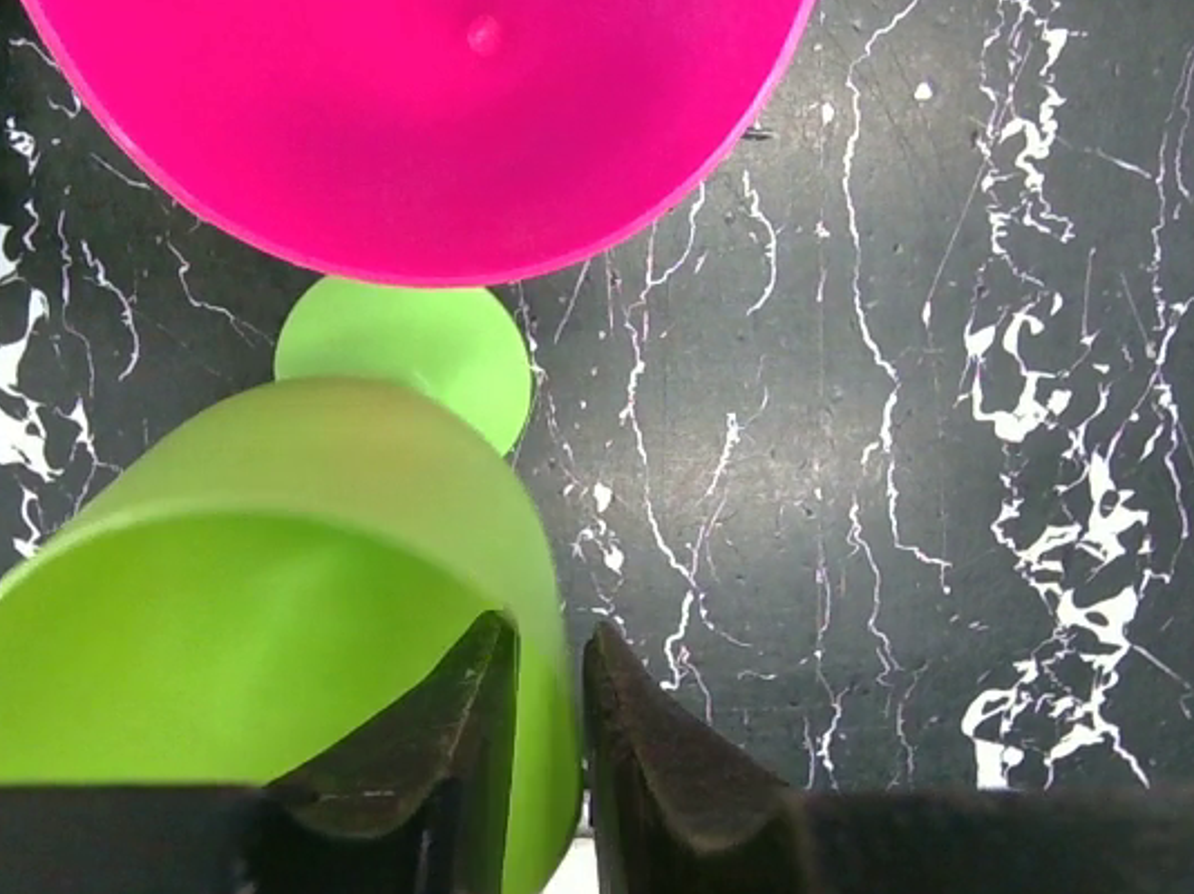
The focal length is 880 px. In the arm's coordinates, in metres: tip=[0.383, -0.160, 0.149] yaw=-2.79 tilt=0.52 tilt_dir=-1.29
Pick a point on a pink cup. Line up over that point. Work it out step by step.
Pink cup: at (403, 130)
Where the gripper would land: (539, 434)
Offset right in the picture ≈ -0.019 m
Offset up in the picture ≈ 0.078 m
Picture right, in the arm's axes = (cos(yaw), sin(yaw)) = (cos(-2.79), sin(-2.79)) = (-0.939, -0.344)
Picture up, in the arm's axes = (-sin(yaw), cos(yaw)) = (0.344, -0.939)
Move = offset right × picture right + offset up × picture up = -0.019 × (-0.939, -0.344) + 0.078 × (0.344, -0.939) = (0.045, -0.067) m
Goal = tip + move = (0.383, -0.160) + (0.045, -0.067) = (0.428, -0.227) m
Length of the move = √(0.045² + (-0.067)²) = 0.081 m
Lined up before moving (within 0.02 m)? 0.081 ≥ 0.02, so no
